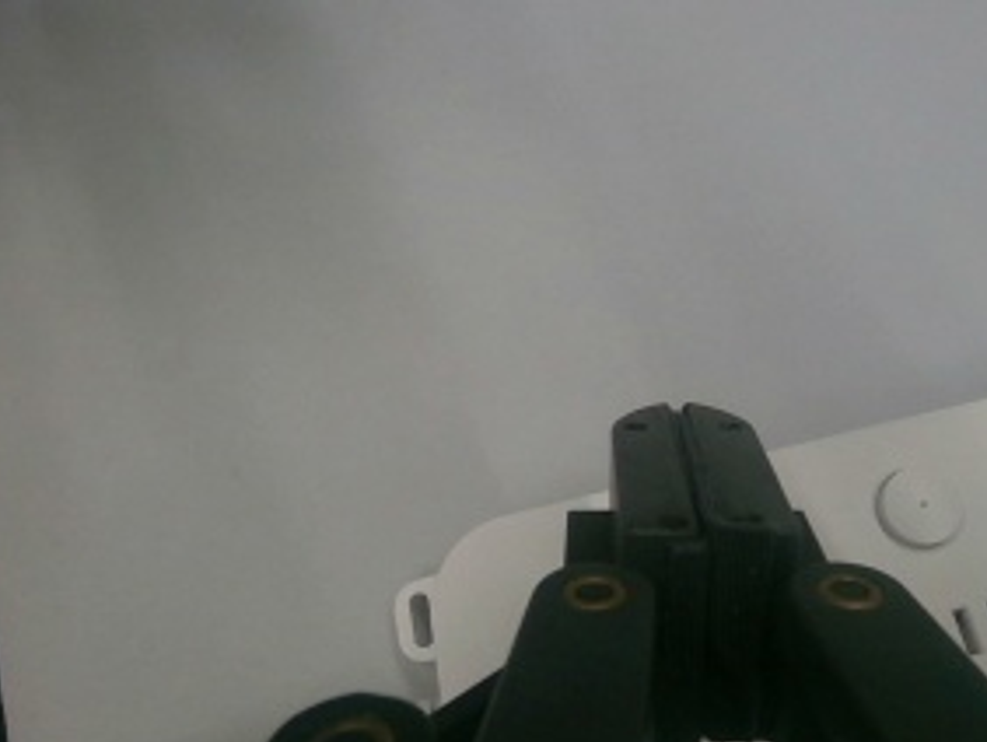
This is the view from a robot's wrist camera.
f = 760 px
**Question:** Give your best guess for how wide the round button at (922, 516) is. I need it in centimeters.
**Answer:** 1.4

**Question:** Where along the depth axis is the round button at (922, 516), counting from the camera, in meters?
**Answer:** 0.135

